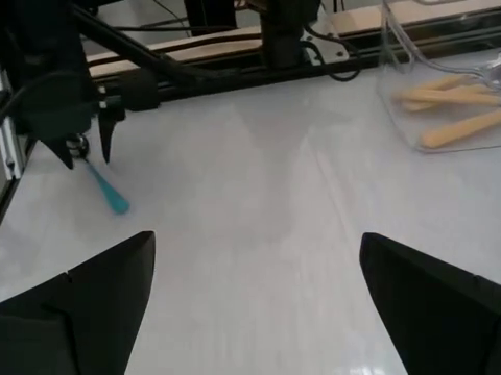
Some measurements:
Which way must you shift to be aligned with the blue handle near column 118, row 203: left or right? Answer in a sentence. The blue handle near column 118, row 203 lies to the gripper's left.
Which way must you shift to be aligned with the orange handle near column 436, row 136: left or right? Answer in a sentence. The orange handle near column 436, row 136 lies to the gripper's right.
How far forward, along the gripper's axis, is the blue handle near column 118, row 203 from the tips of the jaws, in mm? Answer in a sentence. To be level with the blue handle near column 118, row 203, the gripper must still advance 252 millimetres.
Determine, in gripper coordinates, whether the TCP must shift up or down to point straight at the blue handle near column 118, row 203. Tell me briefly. You'd move down.
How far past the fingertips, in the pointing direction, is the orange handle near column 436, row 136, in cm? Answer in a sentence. The fingertips would come level with the orange handle near column 436, row 136 after a forward move of 26.9 centimetres.
